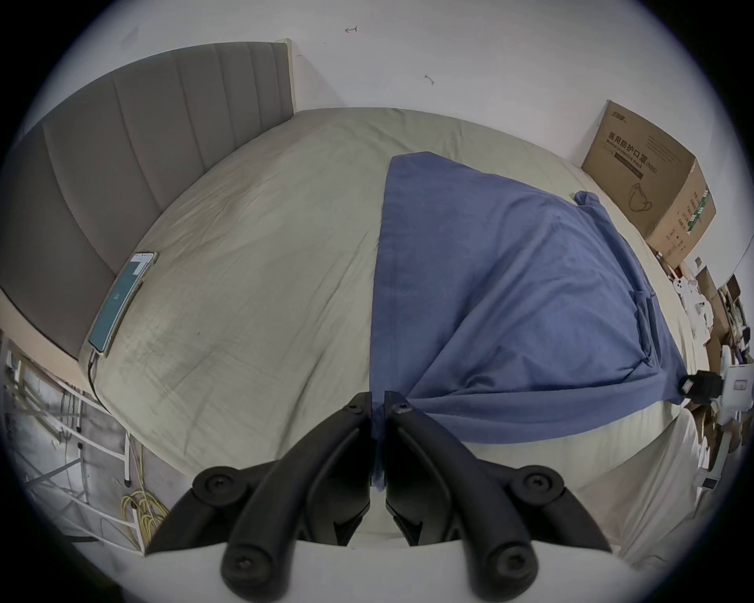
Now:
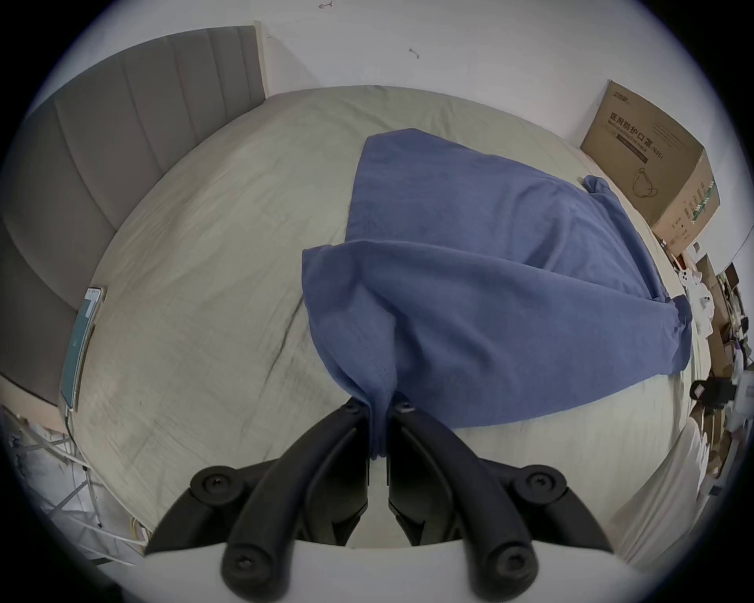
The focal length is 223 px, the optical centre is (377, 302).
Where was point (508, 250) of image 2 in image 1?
[497, 241]
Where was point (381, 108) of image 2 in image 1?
[401, 131]
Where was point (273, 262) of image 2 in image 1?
[328, 238]
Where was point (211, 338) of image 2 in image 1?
[278, 284]
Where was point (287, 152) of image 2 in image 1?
[327, 163]
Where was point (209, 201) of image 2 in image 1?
[264, 194]
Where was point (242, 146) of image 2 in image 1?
[285, 155]
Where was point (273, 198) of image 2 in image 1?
[322, 196]
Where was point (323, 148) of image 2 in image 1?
[357, 163]
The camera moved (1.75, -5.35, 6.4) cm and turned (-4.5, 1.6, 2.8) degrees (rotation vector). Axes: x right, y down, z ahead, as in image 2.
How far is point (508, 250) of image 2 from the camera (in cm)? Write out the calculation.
Same point in image 1: (497, 241)
Lens distortion: too large to triangulate
Depth ≈ 17.5 cm
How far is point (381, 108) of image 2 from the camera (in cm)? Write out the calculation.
Same point in image 1: (401, 131)
Lens distortion: too large to triangulate
Depth ≈ 38.1 cm
